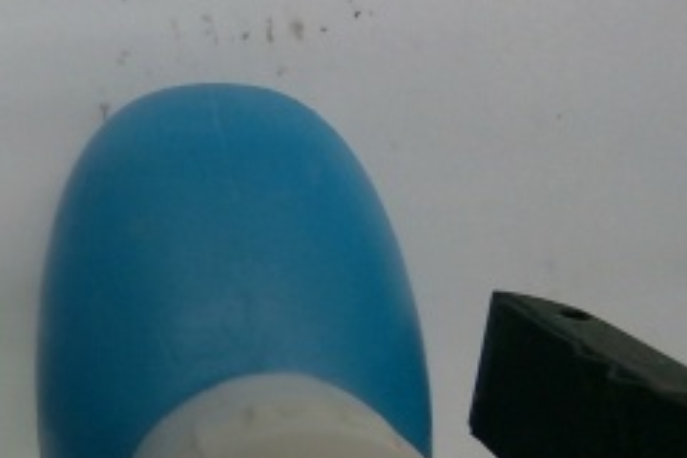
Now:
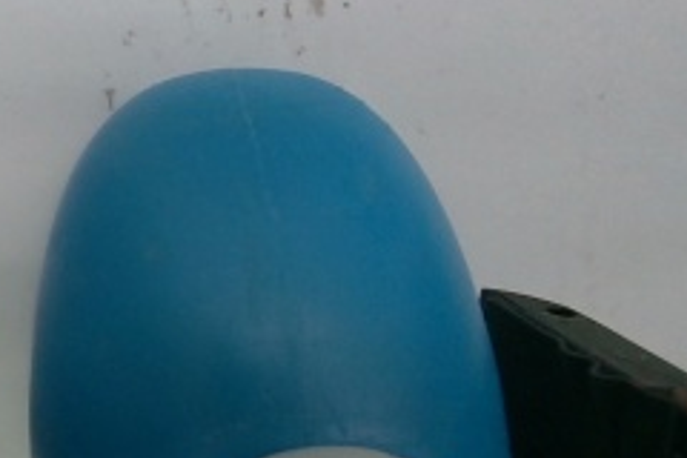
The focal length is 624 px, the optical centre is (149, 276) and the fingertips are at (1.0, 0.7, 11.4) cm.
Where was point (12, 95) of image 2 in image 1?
[14, 108]
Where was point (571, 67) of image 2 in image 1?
[531, 89]
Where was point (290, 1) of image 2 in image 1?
[272, 25]
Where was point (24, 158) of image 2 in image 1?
[24, 166]
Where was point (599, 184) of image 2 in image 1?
[559, 197]
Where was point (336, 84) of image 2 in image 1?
[296, 98]
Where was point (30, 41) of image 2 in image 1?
[31, 58]
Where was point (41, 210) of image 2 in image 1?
[39, 214]
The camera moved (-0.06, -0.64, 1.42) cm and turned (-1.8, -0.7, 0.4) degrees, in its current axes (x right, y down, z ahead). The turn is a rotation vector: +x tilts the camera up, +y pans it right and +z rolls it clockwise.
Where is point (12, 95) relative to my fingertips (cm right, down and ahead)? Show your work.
Match in image 1: (14, 108)
Lens distortion: small
With the camera's turn undone = (14, 108) rotated by (1.8, 0.7, -0.4) degrees = (20, 88)
Disparity in x = 20 - 12 = 8 px, too small to triangulate
Depth: about 21.0 cm
Right of the camera = (x - centre x) * depth / focal length = (12 - 149) * 21.0 / 624 = -4.6 cm
Down from the camera = (y - centre y) * depth / focal length = (95 - 276) * 21.0 / 624 = -6.1 cm
Offset = (right, down, depth) - fingertips = (-4.6, -6.1, 21.0) - (1.0, 0.7, 11.4) = (-5.6, -6.8, 9.6) cm
Would the fingertips close on that exact spot? no
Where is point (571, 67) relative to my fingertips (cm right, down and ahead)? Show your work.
Match in image 1: (531, 89)
Lens distortion: small
With the camera's turn undone = (531, 89) rotated by (1.8, 0.7, -0.4) degrees = (544, 63)
Disparity in x = 544 - 571 = -27 px
Pixels from centre = 544 - 149 = 395 px
Depth = (focal length * move right - pixels from centre * move ahead) / disparity = (624 * (-0.06) - 395 * 1.42) / (-27) = (-37.44 - 560.9) / (-27) = -598.34 / (-27) = 22.2 cm
Right of the camera: about 15.2 cm
Down from the camera: about -7.5 cm
Offset = (right, down, depth) - fingertips = (15.2, -7.5, 22.2) - (1.0, 0.7, 11.4) = (14.2, -8.2, 10.8) cm
Would the fingertips close on that exact spot? no
